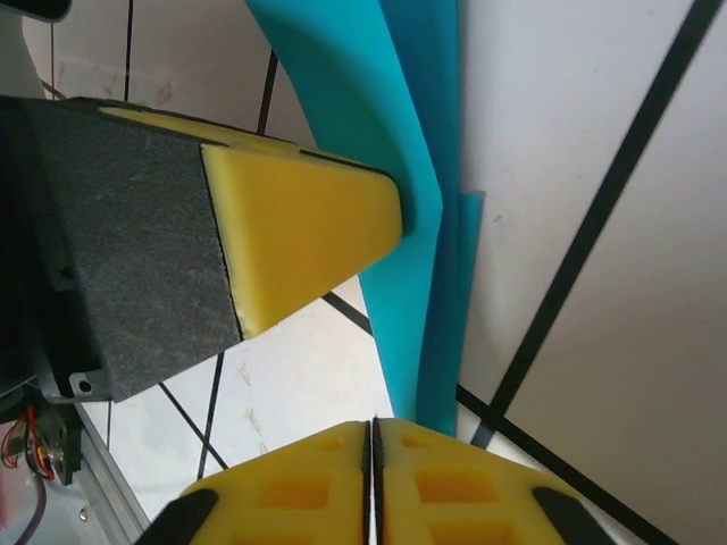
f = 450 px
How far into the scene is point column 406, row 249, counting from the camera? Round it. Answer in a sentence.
I'd estimate 10 cm.
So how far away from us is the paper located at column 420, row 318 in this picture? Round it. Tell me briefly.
Somewhere near 10 cm.
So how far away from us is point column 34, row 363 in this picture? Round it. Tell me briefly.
Roughly 10 cm from the viewpoint.
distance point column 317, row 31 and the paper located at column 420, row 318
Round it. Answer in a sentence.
That's roughly 7 cm.
